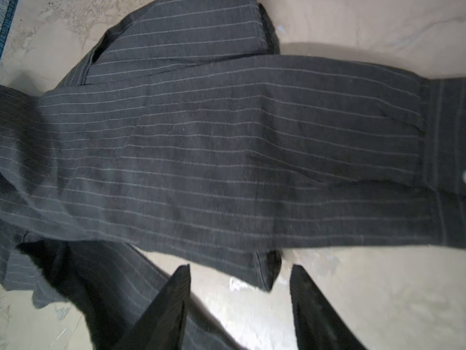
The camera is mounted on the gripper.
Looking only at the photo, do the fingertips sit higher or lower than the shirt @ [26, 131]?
lower

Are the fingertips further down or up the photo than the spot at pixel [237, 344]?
up

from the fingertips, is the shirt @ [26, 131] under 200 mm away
no

